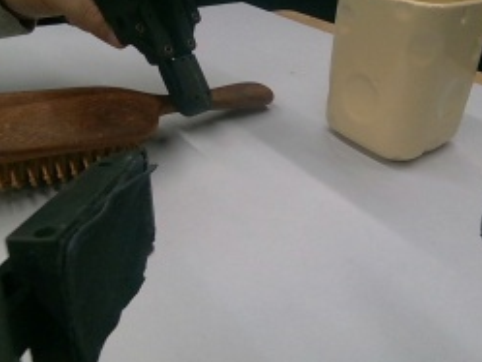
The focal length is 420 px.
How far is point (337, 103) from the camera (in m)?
0.308
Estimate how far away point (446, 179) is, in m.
0.283
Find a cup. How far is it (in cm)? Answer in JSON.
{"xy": [411, 22], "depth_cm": 24.1}
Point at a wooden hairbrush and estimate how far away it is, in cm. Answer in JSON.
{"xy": [16, 138], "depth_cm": 22.8}
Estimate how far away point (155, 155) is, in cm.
29.1
